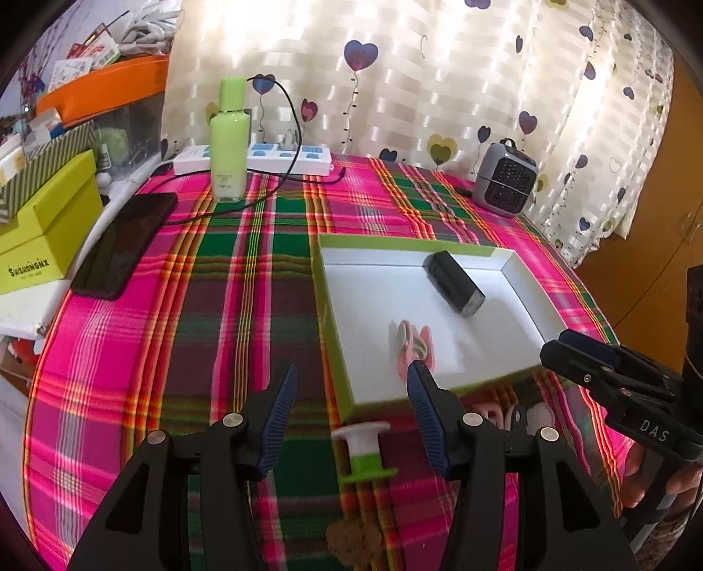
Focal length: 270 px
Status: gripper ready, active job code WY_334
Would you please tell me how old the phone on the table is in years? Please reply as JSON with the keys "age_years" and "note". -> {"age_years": null, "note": "The phone's age cannot be told from the photo."}
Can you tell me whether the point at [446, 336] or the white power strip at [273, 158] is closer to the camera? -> The point at [446, 336].
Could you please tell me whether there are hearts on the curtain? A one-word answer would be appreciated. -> Yes
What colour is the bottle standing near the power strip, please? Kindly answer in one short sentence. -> The bottle is light green.
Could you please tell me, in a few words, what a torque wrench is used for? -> Tightening fasteners to a set torque
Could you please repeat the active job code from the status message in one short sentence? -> The active job code is WY_334.
